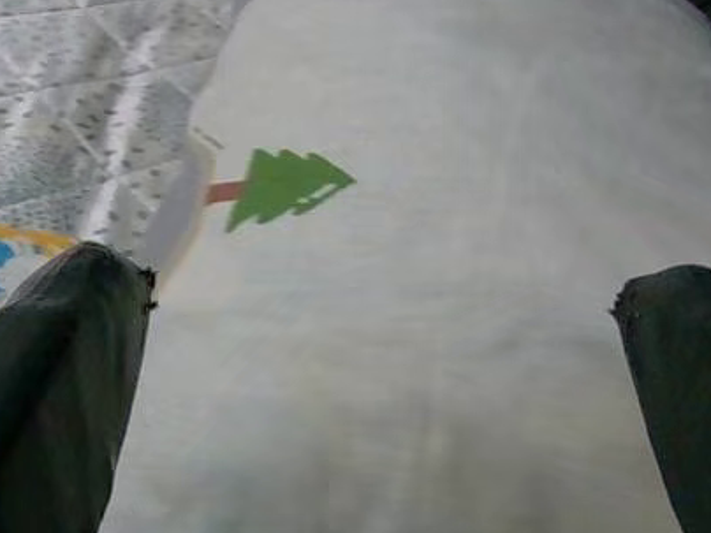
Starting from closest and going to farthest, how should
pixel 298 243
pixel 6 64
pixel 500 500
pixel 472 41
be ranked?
pixel 500 500 → pixel 298 243 → pixel 472 41 → pixel 6 64

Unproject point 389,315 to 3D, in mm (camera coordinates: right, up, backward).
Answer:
(10, -15, -223)

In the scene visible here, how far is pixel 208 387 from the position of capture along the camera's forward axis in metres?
0.229

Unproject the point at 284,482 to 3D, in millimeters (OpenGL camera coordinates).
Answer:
(-22, -65, -215)

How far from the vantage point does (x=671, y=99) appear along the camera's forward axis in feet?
0.957

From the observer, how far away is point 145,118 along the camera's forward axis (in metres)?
0.494

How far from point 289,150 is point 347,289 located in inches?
2.94

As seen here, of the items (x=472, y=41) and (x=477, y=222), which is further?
(x=472, y=41)

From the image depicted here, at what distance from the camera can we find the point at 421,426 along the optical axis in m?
0.211

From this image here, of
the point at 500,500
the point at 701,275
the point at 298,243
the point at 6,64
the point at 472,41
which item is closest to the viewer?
the point at 701,275

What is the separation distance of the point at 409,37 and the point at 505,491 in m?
0.194

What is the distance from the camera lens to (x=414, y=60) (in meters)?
0.298

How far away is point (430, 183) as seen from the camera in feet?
0.819

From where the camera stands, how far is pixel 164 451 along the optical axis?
22.7 cm

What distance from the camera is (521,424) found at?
20.8 centimetres

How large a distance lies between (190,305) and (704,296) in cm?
18.9

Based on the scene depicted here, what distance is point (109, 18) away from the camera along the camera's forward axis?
0.578 metres

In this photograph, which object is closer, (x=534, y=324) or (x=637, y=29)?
(x=534, y=324)

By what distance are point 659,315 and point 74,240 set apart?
0.360 m

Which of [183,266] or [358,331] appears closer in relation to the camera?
[358,331]

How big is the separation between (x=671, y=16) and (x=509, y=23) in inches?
4.15

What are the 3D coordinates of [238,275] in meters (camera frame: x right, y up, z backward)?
(-0.041, -0.003, -0.247)

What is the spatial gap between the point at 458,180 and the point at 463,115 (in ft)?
0.114
